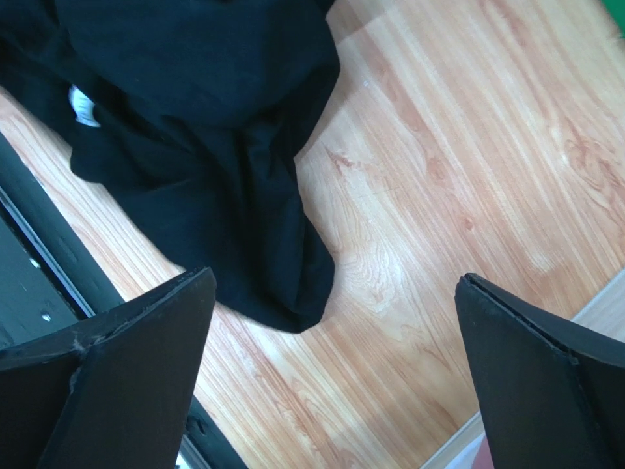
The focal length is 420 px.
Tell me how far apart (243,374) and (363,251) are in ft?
0.463

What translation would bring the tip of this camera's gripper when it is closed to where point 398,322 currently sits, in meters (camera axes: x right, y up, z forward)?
(0.061, -0.054, 0.185)

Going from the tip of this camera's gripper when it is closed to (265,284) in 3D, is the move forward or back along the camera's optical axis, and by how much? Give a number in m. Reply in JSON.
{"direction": "forward", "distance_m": 0.152}

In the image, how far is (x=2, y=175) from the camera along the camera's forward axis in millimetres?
338

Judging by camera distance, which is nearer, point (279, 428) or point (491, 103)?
point (491, 103)

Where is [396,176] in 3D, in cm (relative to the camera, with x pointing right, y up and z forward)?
(6.5, 4.4, 31.9)

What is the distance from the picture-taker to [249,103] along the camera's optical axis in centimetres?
26.0

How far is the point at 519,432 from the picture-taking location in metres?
0.094

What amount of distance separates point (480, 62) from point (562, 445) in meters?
0.296

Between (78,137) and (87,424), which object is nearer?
(87,424)

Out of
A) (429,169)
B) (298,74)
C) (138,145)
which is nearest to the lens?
(298,74)

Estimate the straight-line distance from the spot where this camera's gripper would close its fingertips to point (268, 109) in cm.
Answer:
16.4

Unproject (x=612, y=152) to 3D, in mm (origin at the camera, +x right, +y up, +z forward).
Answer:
(232, 63, 308)

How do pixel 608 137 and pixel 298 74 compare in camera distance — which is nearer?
pixel 298 74

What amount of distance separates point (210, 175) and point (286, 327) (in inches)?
4.73

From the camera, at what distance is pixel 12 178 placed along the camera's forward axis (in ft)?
1.108

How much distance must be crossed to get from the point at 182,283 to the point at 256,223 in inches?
6.56

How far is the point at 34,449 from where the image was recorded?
6.7cm

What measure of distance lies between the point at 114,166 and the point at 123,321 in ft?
0.776

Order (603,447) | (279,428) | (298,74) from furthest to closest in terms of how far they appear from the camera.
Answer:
(279,428), (298,74), (603,447)

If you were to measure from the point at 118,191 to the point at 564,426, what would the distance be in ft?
1.006

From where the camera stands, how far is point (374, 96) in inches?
12.31

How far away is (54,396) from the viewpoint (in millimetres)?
69

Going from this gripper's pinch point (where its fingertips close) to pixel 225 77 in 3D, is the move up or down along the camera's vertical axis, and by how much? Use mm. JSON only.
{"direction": "up", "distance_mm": 111}

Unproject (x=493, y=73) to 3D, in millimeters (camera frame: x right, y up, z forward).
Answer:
(136, 121, 306)

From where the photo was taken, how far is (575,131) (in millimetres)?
308

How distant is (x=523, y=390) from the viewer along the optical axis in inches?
3.58
